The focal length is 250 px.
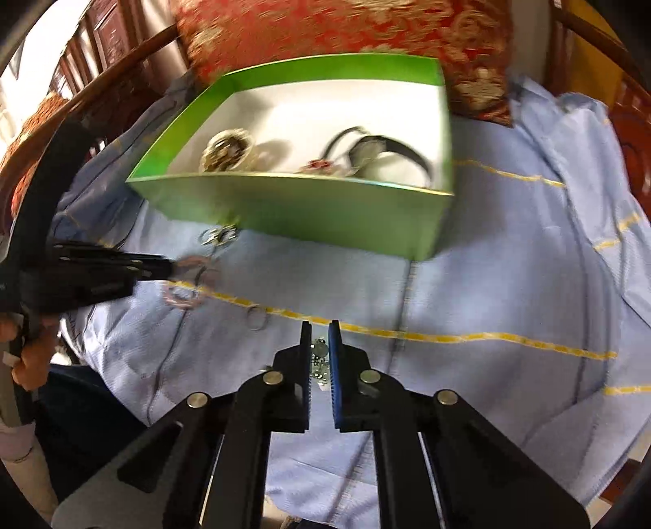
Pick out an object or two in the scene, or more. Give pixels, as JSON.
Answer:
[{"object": "blurred bracelet", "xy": [187, 288]}, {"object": "thin ring", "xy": [257, 318]}, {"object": "red cushion", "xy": [345, 28]}]

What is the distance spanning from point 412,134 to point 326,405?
0.247 meters

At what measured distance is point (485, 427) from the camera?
50 mm

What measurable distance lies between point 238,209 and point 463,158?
0.208 meters

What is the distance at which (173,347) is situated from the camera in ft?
0.566

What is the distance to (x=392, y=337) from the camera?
148 millimetres

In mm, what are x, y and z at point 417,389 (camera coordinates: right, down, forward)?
(57, 73, 129)

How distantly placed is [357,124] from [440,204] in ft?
0.596

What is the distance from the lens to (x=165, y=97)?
0.289 m

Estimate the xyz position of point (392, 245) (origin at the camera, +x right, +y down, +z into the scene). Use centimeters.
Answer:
(4.6, -1.3, 16.0)

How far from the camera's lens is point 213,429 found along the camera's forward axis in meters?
0.061

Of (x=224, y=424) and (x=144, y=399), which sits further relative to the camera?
(x=144, y=399)

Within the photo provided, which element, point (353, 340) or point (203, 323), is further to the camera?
point (203, 323)

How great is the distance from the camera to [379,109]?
0.243m

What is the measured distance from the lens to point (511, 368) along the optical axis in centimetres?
11.3

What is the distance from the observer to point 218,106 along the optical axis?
0.267 metres

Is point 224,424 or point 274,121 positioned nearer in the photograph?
point 224,424

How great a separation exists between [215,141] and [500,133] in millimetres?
320
